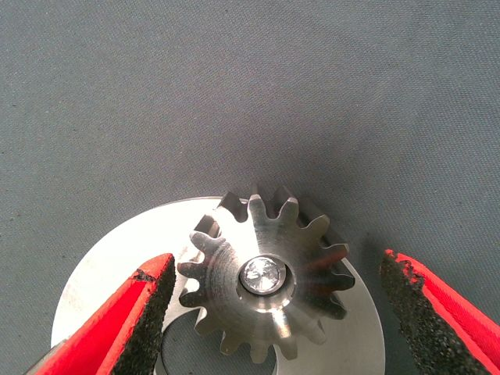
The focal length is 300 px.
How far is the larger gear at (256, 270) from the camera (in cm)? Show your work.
Actual size: about 4.5 cm
Endpoints: (198, 225), (320, 319)
Apparent size = sqrt((320 - 198)^2 + (319 - 225)^2) = 154 px
Depth = focal length * actual size / apparent size = 300 * 4.5 / 154 = 8.8 cm
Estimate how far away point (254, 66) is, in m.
0.114
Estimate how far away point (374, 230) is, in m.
0.121
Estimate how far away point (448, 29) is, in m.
0.113
